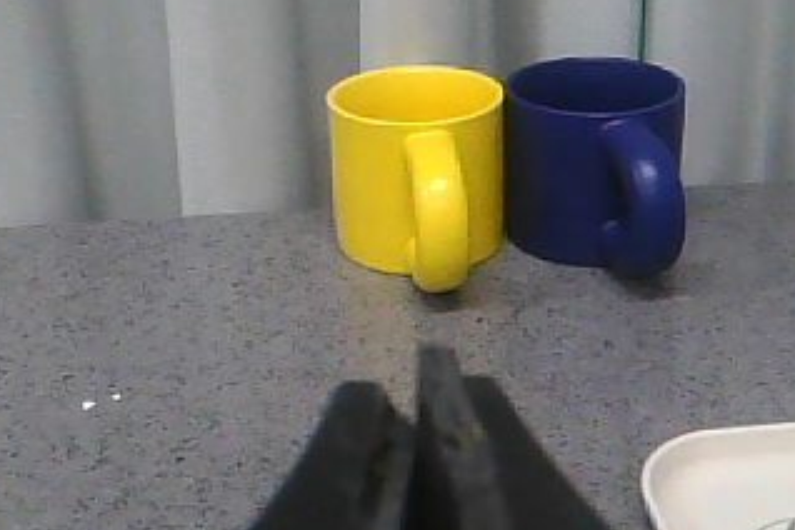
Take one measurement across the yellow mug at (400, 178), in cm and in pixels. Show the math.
True size ≈ 8.3 cm
Opposite edges: (333, 178), (501, 178)
Apparent size = 501 - 333 = 168 px
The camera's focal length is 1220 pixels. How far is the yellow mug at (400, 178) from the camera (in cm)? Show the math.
Depth = focal length × true size / apparent size = 1220 × 8.3 / 168 = 60.3 cm
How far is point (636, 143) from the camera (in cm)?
55.6
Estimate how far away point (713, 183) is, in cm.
69.1
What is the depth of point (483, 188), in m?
0.60
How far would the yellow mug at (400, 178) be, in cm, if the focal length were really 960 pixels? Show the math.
Depth = focal length × true size / apparent size = 960 × 8.3 / 168 = 47.4 cm
